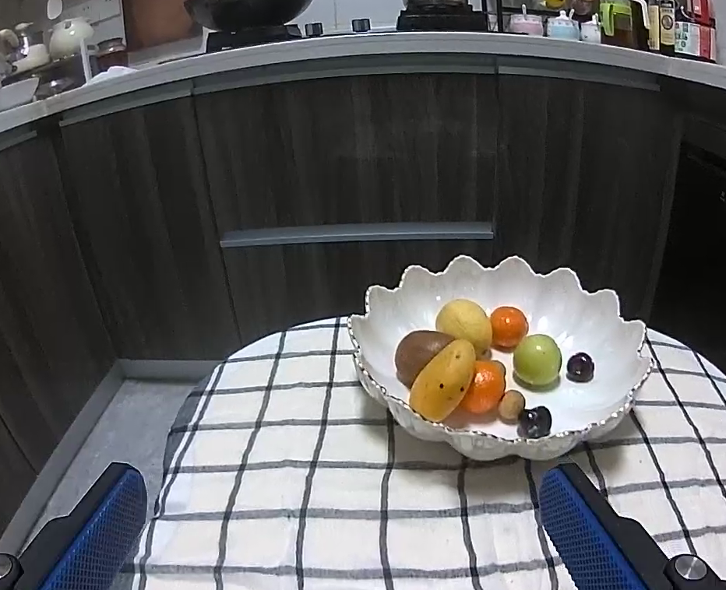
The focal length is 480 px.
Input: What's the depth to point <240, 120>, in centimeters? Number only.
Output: 89.3
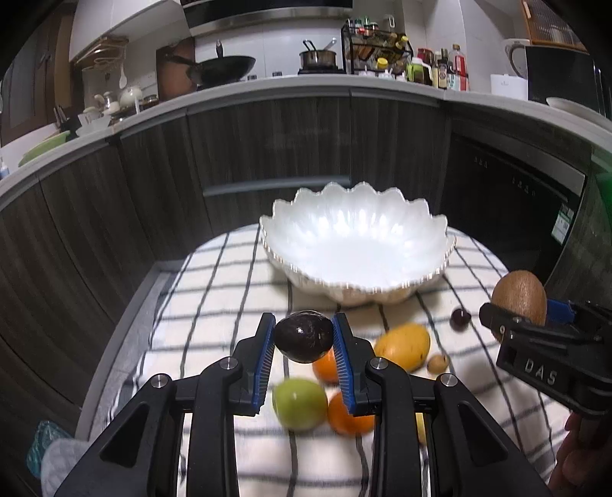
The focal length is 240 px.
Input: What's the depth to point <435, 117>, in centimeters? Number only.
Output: 67.8
